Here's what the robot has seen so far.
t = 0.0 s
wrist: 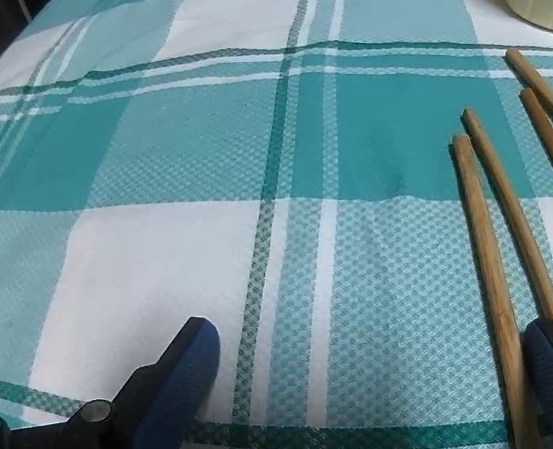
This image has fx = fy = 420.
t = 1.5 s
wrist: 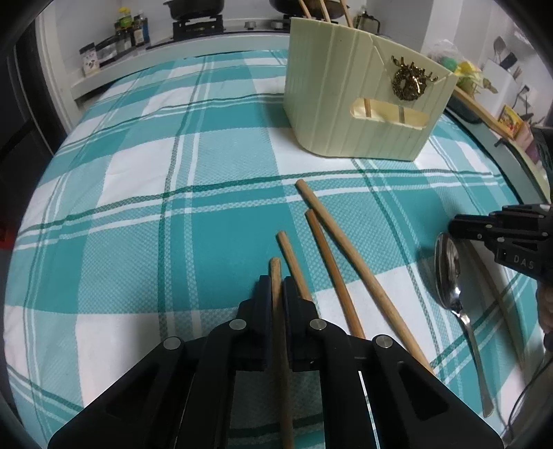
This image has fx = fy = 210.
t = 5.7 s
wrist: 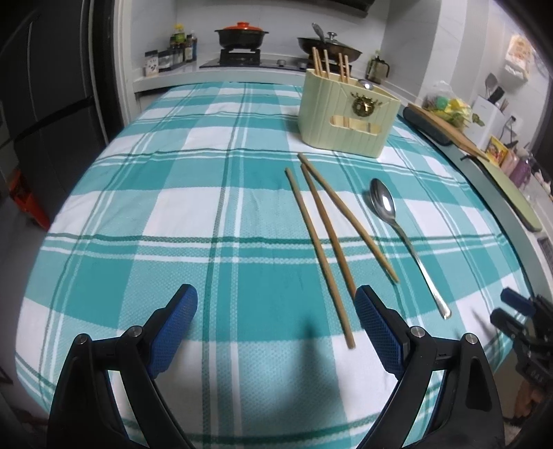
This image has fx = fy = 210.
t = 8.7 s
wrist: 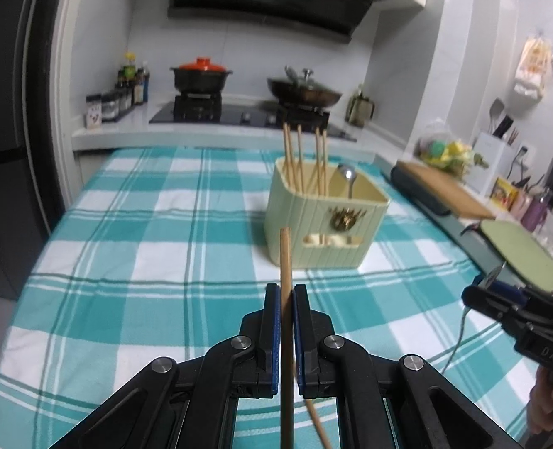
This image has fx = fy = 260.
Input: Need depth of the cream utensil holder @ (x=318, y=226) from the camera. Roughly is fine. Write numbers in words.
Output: thirteen inches
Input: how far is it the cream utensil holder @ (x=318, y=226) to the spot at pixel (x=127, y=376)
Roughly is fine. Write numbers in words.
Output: twelve inches
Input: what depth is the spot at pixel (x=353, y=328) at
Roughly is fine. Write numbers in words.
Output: twelve inches
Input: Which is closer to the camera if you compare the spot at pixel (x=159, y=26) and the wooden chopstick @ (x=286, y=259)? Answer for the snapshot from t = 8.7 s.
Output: the wooden chopstick @ (x=286, y=259)
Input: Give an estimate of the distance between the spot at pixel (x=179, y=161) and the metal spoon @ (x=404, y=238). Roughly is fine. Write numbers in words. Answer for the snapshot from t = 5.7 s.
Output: thirteen inches
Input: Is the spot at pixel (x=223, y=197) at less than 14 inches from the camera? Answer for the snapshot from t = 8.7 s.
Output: no
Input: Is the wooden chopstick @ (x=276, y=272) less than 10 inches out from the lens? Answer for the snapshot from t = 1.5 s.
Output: yes
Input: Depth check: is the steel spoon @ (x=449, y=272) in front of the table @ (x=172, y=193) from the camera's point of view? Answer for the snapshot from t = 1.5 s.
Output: yes
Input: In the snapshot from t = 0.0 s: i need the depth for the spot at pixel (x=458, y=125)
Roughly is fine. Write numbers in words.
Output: six inches
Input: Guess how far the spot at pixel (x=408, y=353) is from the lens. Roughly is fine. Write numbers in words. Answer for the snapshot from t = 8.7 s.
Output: eleven inches
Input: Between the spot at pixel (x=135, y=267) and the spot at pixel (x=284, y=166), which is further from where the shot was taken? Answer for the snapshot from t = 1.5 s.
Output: the spot at pixel (x=284, y=166)
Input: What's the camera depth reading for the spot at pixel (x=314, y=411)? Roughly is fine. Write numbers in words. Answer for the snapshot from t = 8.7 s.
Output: eight inches
